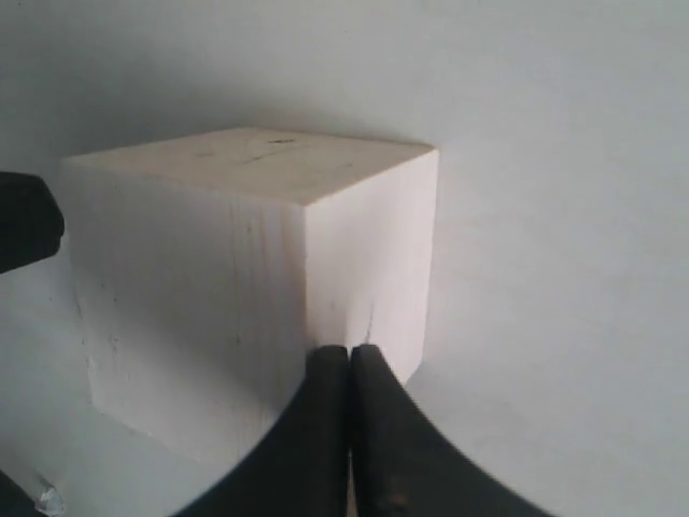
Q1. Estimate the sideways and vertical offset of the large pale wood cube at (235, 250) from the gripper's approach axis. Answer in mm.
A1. left: 25 mm, then up: 30 mm

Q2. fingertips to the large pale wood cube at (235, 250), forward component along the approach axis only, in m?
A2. roughly 0.009 m

